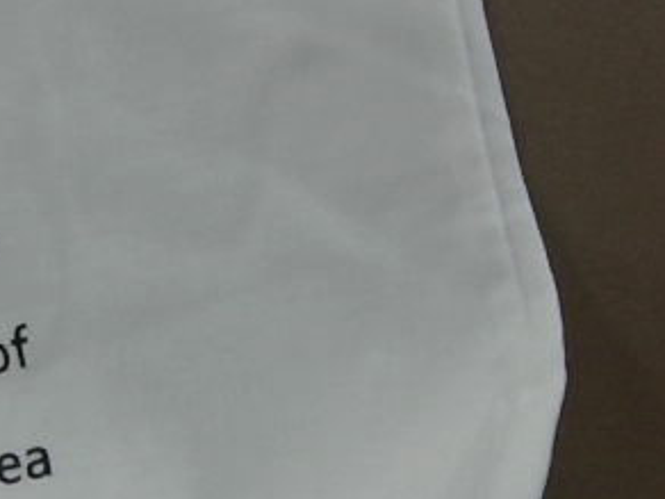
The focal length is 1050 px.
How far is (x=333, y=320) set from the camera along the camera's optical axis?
0.682 feet

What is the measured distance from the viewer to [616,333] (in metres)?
0.204

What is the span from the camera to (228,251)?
0.210 m

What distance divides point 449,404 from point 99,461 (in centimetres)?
7.1

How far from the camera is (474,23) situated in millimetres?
208

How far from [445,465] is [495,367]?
0.021 metres

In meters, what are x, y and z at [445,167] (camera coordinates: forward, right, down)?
(0.207, 0.022, -0.016)

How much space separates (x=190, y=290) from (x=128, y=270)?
0.013 metres

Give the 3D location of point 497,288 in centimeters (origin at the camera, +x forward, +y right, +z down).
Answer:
(20.5, 3.2, 0.8)

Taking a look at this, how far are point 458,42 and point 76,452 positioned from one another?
0.112m

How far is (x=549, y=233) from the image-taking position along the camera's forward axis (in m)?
0.206

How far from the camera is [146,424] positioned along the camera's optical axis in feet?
0.691

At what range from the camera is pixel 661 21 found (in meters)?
0.205

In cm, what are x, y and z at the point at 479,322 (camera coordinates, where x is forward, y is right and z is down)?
(20.5, 2.8, 1.4)

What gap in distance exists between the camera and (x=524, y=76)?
0.679 ft

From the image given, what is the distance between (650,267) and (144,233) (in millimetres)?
99

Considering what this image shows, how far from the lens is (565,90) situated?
8.12 inches

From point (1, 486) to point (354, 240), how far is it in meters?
0.088
